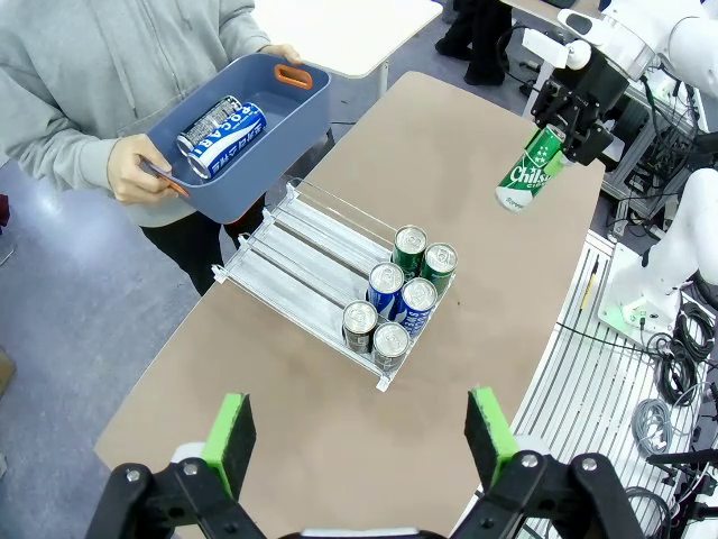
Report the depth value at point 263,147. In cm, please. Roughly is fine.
About 54 centimeters.

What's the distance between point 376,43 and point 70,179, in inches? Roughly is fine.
About 38 inches.

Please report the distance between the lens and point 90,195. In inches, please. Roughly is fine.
About 76 inches.

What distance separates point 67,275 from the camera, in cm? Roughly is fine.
About 171 centimeters.

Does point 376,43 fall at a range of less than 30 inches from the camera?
Nope.

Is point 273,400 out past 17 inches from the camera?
Yep.

